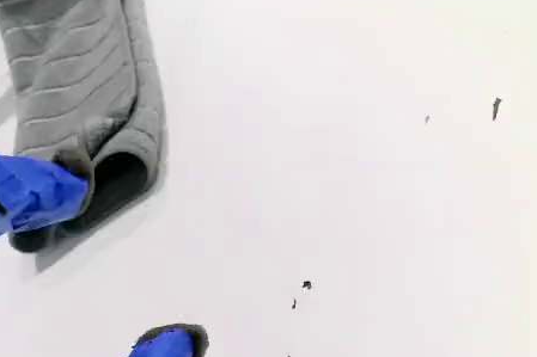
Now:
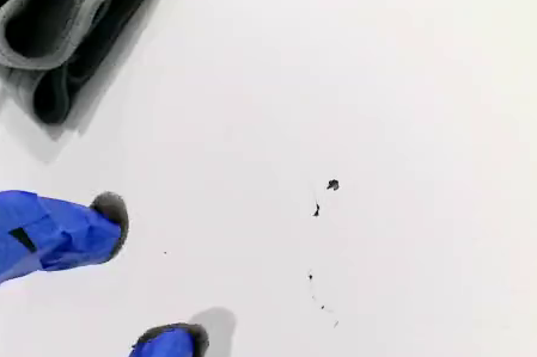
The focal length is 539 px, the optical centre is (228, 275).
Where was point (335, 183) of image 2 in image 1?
[308, 283]
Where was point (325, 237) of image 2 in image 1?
[301, 326]
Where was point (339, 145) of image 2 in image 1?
[312, 251]
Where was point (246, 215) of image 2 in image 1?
[235, 303]
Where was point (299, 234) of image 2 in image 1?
[280, 323]
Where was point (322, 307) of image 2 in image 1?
out of view
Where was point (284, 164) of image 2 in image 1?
[267, 262]
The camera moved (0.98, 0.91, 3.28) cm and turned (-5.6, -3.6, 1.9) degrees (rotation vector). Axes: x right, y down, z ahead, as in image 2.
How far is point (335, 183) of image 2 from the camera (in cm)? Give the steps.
In image 1: (308, 283)
Lens distortion: small
Corrected for the turn = (308, 283) rotated by (5.6, 3.6, -1.9) degrees = (343, 227)
Parallax in y = 227 − 183 = 44 px
Pixels from centre = 227 − 275 = -48 px
Depth = (focal length × move down − pixels from centre × move ahead) ÷ parallax = (539 × 0.91 − (-48) × 3.28) ÷ 44 = (490.49 − (-157.44)) ÷ 44 = 647.93 ÷ 44 = 14.7 cm
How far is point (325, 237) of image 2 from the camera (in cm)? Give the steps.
In image 1: (301, 326)
Lens distortion: small
Corrected for the turn = (301, 326) rotated by (5.6, 3.6, -1.9) degrees = (336, 270)
Parallax in y = 270 − 237 = 33 px
Pixels from centre = 270 − 275 = -5 px
Depth = (focal length × move down − pixels from centre × move ahead) ÷ parallax = (539 × 0.91 − (-5) × 3.28) ÷ 33 = (490.49 − (-16.4)) ÷ 33 = 506.89 ÷ 33 = 15.4 cm
